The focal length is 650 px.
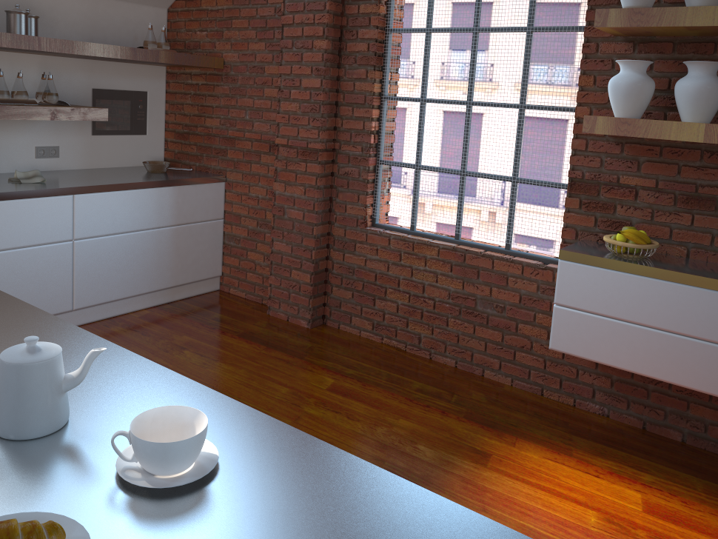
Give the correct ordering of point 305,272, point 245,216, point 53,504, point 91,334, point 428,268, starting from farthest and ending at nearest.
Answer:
point 245,216, point 305,272, point 428,268, point 91,334, point 53,504

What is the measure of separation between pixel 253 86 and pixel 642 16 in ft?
8.73

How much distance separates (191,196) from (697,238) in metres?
3.14

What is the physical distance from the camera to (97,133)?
4.60 m

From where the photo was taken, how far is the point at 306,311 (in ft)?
14.0

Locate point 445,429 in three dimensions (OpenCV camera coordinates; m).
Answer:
(0.40, 0.73, 3.12)

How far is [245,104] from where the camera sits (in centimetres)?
448

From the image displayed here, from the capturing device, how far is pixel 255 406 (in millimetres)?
3216

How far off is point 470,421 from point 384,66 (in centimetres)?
208

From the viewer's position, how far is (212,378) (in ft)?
11.4

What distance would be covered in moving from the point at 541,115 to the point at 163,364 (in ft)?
15.8

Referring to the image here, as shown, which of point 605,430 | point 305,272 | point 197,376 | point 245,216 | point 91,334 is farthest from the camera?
point 245,216

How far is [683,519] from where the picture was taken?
8.47ft

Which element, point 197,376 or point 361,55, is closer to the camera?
point 197,376

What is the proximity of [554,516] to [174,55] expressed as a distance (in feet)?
11.3

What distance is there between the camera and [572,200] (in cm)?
324

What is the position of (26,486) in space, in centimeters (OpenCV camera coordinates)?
(-48, 31, 99)

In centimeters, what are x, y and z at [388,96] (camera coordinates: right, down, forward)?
(18, -104, 384)

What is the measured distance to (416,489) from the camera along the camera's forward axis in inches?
41.2

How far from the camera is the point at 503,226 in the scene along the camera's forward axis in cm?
716

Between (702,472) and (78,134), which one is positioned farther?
(78,134)

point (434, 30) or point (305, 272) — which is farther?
point (305, 272)

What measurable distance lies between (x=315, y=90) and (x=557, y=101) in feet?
11.9
